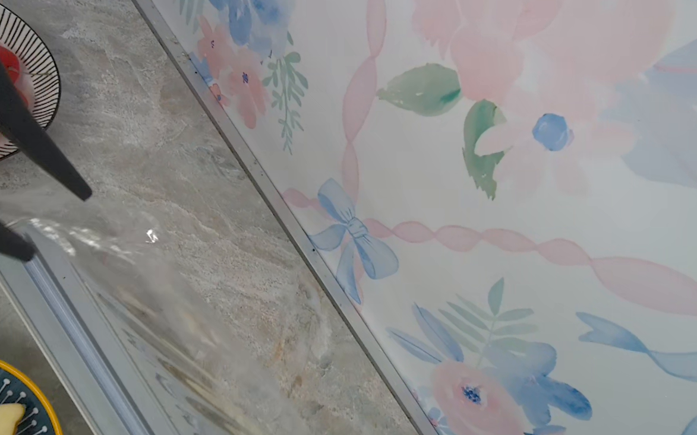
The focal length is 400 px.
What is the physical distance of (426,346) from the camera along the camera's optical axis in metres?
0.539

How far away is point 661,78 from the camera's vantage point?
29.5 cm

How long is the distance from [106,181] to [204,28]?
0.791ft

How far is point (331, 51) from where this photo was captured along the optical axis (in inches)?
17.69

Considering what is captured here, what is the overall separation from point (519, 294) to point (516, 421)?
0.179m

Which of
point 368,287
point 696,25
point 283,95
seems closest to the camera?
point 696,25

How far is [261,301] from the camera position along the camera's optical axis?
1.625 feet

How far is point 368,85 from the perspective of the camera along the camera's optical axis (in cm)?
43.9

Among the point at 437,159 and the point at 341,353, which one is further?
the point at 341,353

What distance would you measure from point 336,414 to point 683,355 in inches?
14.30

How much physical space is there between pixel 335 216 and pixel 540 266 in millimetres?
261

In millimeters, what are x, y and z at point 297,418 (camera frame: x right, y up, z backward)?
(-62, -224, -464)

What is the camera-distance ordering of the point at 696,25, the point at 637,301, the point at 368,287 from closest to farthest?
1. the point at 696,25
2. the point at 637,301
3. the point at 368,287

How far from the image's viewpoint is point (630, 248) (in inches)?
13.70

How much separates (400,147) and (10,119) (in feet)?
1.195

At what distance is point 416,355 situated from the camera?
556mm

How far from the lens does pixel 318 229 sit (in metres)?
0.578

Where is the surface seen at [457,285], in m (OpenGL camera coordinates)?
(0.128, -0.076, -0.471)

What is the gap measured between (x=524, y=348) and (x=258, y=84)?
44.7cm

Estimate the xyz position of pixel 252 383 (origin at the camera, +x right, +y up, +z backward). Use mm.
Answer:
(-112, -180, -449)

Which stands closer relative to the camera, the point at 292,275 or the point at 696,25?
the point at 696,25

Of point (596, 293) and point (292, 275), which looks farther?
point (292, 275)

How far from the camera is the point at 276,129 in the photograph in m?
0.548
